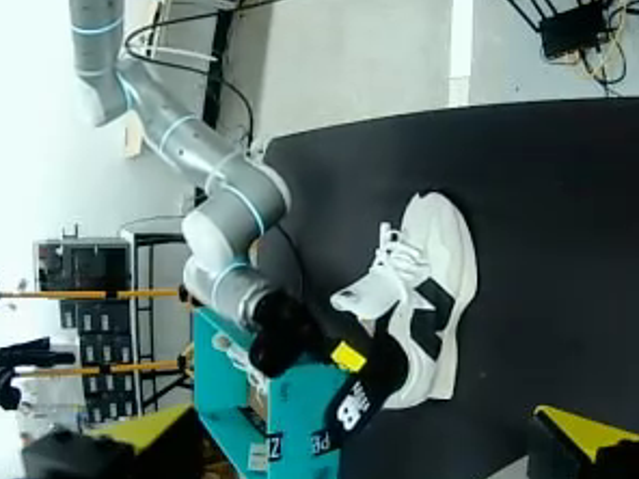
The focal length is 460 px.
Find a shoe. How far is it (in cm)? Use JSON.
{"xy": [419, 281], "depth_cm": 55.4}
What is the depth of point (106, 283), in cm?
271.0
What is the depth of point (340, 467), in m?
0.821
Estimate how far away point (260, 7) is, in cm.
293.2
